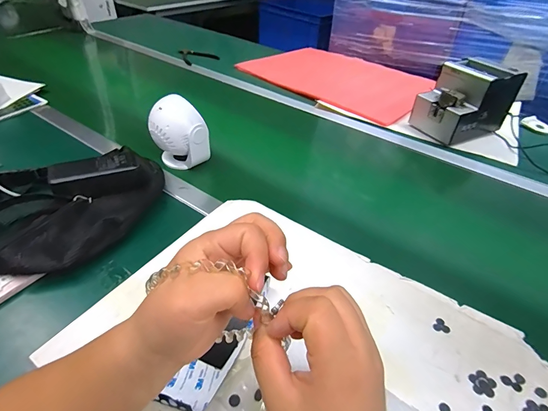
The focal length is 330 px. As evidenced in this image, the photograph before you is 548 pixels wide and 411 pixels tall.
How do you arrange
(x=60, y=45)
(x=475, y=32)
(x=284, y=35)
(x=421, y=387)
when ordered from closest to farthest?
(x=421, y=387) < (x=475, y=32) < (x=60, y=45) < (x=284, y=35)

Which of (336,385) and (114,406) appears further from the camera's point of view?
(114,406)

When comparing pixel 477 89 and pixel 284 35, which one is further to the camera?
pixel 284 35

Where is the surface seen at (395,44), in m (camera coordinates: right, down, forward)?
(0.400, -0.529, 1.094)

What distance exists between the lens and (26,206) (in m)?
0.489

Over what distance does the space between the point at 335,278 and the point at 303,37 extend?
1990mm

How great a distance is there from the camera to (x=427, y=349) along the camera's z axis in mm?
387

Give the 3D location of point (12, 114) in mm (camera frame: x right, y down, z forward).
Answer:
(-586, -204, 747)

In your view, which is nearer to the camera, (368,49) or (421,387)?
(421,387)

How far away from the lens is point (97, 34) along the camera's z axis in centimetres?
127.1

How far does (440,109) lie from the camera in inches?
29.31

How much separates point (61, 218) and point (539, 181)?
2.871ft

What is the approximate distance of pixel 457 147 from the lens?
0.762 meters

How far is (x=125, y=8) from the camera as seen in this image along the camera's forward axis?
1.764m

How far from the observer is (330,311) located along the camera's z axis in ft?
0.560

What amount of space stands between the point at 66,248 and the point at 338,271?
36.9 cm

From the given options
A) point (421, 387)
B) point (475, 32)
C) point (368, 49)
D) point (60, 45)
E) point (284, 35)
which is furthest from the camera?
point (284, 35)

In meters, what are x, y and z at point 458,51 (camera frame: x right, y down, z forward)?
(0.558, -0.467, 1.009)

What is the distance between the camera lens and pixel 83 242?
17.58 inches

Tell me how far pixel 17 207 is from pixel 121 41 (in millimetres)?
1062

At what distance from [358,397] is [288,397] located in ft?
0.119

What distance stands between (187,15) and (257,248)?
6.886 ft

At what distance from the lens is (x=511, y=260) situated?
0.971m
